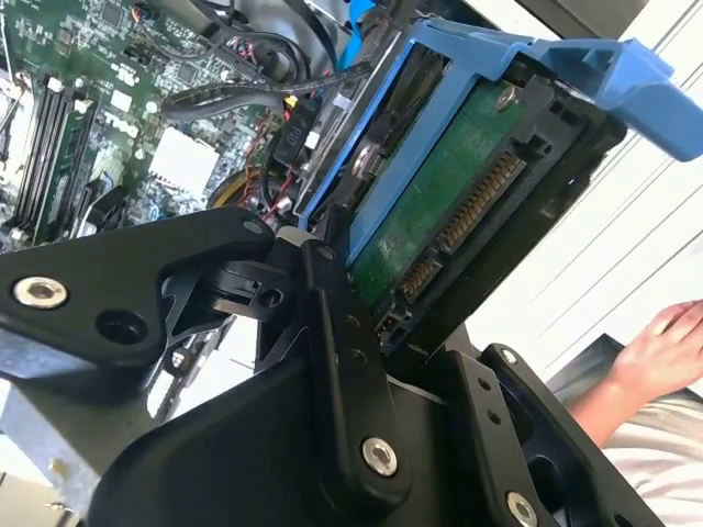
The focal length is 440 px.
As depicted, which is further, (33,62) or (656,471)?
(656,471)

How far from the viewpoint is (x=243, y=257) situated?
104 mm

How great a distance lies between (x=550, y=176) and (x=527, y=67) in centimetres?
2.8

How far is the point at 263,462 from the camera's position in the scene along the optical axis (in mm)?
65

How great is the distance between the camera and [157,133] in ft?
1.13

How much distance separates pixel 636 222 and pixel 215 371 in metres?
0.38

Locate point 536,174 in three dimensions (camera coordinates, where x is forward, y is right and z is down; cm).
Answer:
(8.9, 3.8, -1.8)

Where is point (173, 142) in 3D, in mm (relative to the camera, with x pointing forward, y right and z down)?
(344, -141, -95)

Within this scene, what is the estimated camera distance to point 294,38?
319 mm

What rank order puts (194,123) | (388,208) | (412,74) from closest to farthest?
(388,208), (412,74), (194,123)

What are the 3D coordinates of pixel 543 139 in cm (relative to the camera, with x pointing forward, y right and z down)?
(8.6, 3.9, -2.4)

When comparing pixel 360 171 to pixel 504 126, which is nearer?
pixel 504 126

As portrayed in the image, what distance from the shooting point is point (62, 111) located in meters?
0.32

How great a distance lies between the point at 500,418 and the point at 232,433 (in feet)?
0.18

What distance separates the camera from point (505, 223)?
9.4 centimetres

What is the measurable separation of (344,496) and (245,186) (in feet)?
0.89

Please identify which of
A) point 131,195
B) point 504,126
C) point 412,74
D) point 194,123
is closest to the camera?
point 504,126

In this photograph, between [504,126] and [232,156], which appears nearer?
[504,126]

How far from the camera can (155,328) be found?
0.07m

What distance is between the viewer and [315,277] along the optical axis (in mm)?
105

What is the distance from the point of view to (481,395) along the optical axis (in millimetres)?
93

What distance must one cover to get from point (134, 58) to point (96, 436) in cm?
33.4
